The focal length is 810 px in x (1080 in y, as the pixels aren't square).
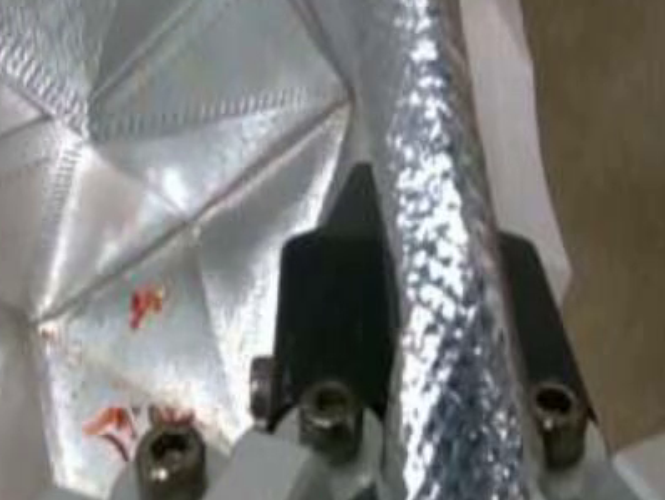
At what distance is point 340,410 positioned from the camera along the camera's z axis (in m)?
0.102

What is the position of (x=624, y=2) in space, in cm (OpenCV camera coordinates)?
(38.9, -24.7, 106.2)

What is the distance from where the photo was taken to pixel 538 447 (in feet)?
0.321

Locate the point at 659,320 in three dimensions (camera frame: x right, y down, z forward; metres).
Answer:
(0.331, 0.053, 0.823)

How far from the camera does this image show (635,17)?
3.423 feet

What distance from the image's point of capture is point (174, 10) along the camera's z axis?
0.277m

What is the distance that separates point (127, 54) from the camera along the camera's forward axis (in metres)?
0.286

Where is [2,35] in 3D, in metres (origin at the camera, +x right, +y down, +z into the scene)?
(-0.113, -0.055, 0.273)

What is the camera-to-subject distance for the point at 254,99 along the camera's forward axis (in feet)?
0.958

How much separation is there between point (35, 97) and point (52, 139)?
0.048 feet

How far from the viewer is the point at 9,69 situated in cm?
27.9

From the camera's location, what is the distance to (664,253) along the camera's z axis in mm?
862

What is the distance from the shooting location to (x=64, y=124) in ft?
0.978
